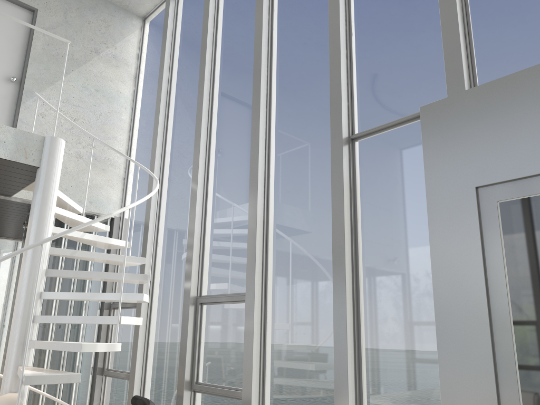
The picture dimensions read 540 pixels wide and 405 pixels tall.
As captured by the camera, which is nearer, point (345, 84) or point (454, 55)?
point (454, 55)

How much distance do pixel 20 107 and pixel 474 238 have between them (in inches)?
201

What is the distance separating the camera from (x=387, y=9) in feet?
11.4

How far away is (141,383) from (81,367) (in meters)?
1.19

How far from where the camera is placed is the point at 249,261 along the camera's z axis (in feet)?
12.7

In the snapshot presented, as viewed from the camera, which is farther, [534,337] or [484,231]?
[484,231]

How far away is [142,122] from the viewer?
622cm

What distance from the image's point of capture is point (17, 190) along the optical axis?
4.94 meters

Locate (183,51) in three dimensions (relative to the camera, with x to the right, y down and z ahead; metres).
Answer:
(-1.06, -1.85, 5.75)

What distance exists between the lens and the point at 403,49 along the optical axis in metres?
3.30

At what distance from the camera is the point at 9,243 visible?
7.58 m

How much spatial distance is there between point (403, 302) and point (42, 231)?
3079 mm

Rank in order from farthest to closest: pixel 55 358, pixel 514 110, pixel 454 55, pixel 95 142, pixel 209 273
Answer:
1. pixel 95 142
2. pixel 55 358
3. pixel 209 273
4. pixel 454 55
5. pixel 514 110

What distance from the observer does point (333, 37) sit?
3.69 m

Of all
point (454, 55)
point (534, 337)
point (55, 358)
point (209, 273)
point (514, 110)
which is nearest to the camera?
point (534, 337)

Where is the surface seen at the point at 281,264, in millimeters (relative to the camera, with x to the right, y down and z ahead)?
(95, 501, 3752)

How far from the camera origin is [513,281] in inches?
93.9

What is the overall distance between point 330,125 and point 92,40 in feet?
13.8

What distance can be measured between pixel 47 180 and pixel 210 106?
1.78 meters

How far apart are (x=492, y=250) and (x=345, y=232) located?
3.25 feet

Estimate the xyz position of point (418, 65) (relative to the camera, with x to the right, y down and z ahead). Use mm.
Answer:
(1010, -935, 3182)

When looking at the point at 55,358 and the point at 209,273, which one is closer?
the point at 209,273

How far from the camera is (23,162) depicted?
414cm
